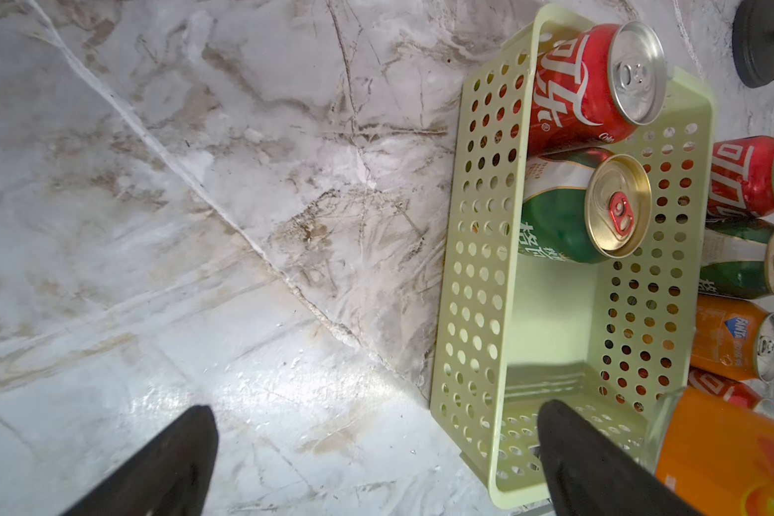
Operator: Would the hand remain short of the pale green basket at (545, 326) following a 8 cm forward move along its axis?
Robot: Yes
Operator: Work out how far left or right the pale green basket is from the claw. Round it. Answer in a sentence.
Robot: I'd say 16 cm right.
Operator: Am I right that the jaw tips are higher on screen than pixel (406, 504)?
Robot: Yes.
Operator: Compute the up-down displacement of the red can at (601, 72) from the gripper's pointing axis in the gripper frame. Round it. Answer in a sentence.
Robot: Shift 8 cm up to line up.
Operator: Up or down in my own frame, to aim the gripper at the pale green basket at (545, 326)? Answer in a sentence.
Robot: Go down.
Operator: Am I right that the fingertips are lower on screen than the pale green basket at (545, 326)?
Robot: Yes.
